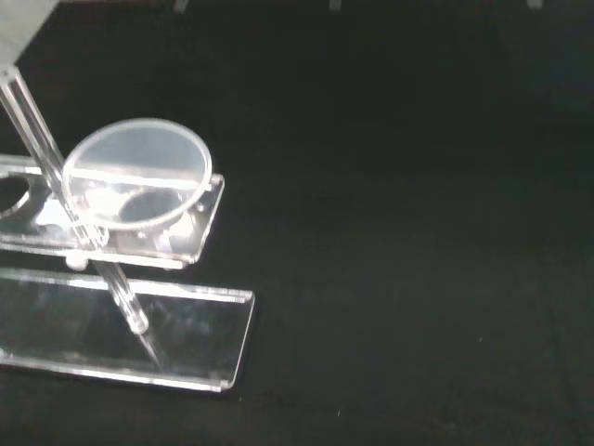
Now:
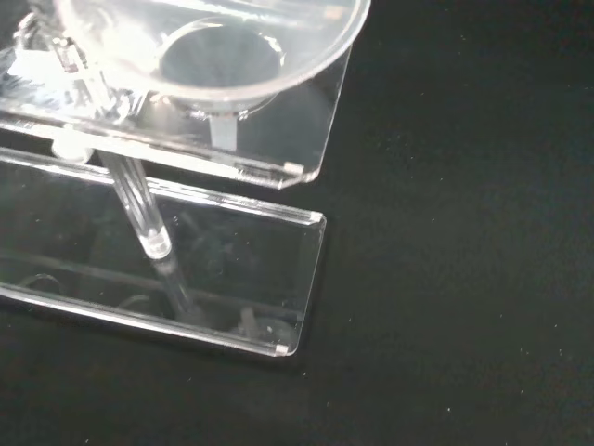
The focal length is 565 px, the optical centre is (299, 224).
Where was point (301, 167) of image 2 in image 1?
[189, 256]
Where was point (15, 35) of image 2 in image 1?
[45, 204]
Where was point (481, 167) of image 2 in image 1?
[363, 251]
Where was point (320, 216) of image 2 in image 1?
[251, 294]
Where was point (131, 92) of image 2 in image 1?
[105, 227]
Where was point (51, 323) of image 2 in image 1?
[69, 383]
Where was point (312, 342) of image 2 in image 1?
[245, 379]
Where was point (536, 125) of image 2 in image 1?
[402, 219]
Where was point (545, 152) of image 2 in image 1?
[408, 236]
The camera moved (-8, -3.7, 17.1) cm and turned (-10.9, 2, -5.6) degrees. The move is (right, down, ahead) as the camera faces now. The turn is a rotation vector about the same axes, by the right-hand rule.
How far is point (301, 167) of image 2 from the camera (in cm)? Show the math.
In image 1: (189, 256)
Lens distortion: small
Without the rotation = (189, 256) rotated by (10.9, -2, 5.6) degrees = (170, 136)
Shift in x = 170 − 301 = -131 px
Pixels from centre = 170 − 299 = -129 px
Depth = (focal length × move right − pixels from centre × move ahead) ÷ shift = (565 × (-8) − (-129) × 17.1) ÷ (-131) = (-4520 − (-2205.9)) ÷ (-131) = -2314.1 ÷ (-131) = 17.7 cm
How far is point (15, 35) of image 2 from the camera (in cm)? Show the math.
In image 1: (45, 204)
Lens distortion: small
Without the rotation = (45, 204) rotated by (10.9, -2, 5.6) degrees = (22, 66)
Shift in y = 66 − 35 = 31 px
Pixels from centre = 66 − 224 = -158 px
Depth = (focal length × move down − pixels from centre × move ahead) ÷ shift = (565 × (-3.7) − (-158) × 17.1) ÷ 31 = (-2090.5 − (-2701.8)) ÷ 31 = 611.3 ÷ 31 = 19.7 cm
